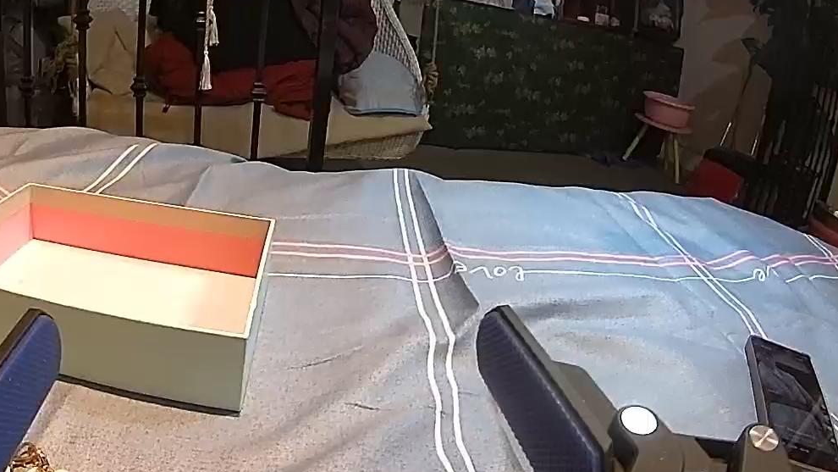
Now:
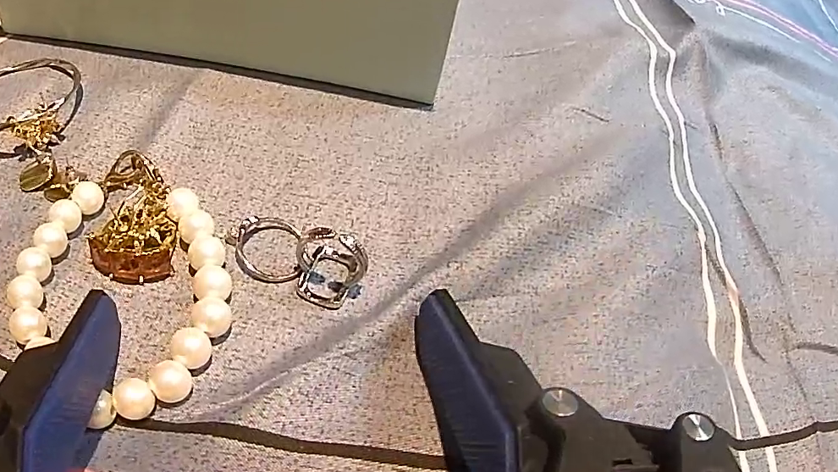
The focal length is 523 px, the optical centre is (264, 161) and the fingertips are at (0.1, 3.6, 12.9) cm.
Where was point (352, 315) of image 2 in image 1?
out of view
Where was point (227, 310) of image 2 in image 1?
out of view
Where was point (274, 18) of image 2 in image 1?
[123, 357]
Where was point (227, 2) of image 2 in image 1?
[91, 345]
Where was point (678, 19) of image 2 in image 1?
[467, 303]
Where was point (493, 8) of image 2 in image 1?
[302, 322]
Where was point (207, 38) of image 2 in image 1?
[79, 366]
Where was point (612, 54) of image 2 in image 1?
[392, 352]
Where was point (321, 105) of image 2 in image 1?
[157, 415]
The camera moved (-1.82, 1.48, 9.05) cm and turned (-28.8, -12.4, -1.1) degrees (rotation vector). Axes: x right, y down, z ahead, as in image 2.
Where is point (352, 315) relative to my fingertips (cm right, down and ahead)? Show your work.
Match in image 1: out of view, so can't triangulate
Depth ≈ 12.1 cm
Right of the camera ≈ 2.1 cm
Down from the camera ≈ 3.7 cm
Offset = (right, down, depth) - fingertips = (2.1, 3.7, 12.1) - (0.1, 3.6, 12.9) = (2.0, 0.1, -0.8) cm
Between the fingers? maybe
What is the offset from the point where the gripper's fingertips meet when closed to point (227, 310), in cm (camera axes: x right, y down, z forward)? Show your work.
Match in image 1: out of view, so can't triangulate
Depth ≈ 12.0 cm
Right of the camera = (x - centre x) × depth / focal length = (227 - 264) × 12.0 / 523 = -0.8 cm
Down from the camera = (y - centre y) × depth / focal length = (310 - 161) × 12.0 / 523 = 3.4 cm
Offset = (right, down, depth) - fingertips = (-0.8, 3.4, 12.0) - (0.1, 3.6, 12.9) = (-0.9, -0.2, -0.9) cm
Between the fingers? yes
